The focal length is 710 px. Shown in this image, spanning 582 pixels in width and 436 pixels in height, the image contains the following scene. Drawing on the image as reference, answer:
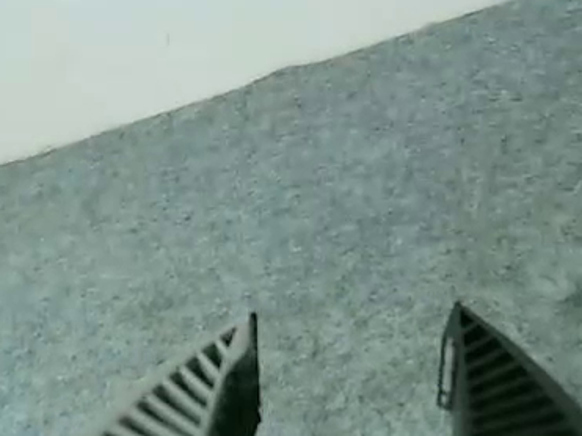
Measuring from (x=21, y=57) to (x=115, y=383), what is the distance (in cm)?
26.1

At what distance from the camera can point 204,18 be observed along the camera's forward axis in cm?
47.6

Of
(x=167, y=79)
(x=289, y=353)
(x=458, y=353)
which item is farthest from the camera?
(x=167, y=79)

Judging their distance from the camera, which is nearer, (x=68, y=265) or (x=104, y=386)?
(x=104, y=386)

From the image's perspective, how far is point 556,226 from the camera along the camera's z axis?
0.318 metres

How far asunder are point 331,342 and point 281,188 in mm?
120

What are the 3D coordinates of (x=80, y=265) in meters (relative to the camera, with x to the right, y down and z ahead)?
(-0.125, 0.028, 0.431)

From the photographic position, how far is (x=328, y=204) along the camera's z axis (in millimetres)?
386

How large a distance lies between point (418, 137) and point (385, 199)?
5.0cm

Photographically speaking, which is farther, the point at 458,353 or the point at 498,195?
the point at 498,195

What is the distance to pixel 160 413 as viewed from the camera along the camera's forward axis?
0.326 feet

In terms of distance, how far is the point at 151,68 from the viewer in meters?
0.503

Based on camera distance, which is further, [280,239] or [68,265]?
[68,265]

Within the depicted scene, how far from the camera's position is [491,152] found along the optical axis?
0.367m

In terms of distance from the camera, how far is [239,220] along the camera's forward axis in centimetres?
40.5

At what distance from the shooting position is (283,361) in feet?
1.057

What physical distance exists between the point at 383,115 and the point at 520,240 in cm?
13.7

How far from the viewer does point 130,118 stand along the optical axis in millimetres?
531

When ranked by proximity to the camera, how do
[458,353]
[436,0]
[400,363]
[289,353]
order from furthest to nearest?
[436,0]
[289,353]
[400,363]
[458,353]

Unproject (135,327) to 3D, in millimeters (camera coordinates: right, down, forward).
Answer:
(-81, 57, 376)

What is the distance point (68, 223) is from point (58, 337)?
9.9 cm

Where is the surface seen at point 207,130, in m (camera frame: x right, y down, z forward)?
(-0.056, -0.059, 0.484)

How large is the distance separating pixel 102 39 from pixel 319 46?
14.7 centimetres
